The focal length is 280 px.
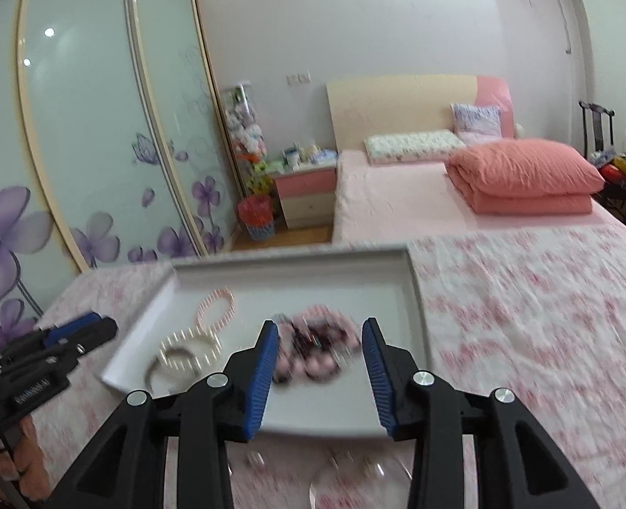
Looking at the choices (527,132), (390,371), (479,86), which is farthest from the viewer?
(527,132)

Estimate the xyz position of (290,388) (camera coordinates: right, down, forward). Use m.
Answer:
(-0.019, 0.113, 0.214)

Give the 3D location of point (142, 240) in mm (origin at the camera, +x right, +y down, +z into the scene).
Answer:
(-860, -74, 1207)

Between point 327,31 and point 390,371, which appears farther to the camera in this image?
point 327,31

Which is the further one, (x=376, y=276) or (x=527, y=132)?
(x=527, y=132)

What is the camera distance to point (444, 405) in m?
0.062

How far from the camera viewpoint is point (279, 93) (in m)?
1.890

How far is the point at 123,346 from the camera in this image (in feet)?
0.853

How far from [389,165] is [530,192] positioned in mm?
916

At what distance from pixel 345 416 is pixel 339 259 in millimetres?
181

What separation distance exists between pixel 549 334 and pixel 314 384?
228mm

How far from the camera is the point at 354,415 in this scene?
18.2 cm

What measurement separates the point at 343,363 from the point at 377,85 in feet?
6.721

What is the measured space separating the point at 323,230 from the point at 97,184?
1.500 m

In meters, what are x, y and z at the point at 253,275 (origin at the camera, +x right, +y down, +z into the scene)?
(-0.075, 0.026, 0.348)

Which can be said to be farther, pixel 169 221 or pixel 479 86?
pixel 479 86

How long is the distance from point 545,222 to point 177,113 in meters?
2.065

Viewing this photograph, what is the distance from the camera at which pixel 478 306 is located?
0.794ft

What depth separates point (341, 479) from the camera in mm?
141

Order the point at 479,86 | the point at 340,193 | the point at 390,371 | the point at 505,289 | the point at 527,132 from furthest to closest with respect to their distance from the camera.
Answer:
1. the point at 527,132
2. the point at 479,86
3. the point at 340,193
4. the point at 505,289
5. the point at 390,371

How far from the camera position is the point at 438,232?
0.920 metres

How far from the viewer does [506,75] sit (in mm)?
1492

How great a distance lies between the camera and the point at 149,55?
1.105 m
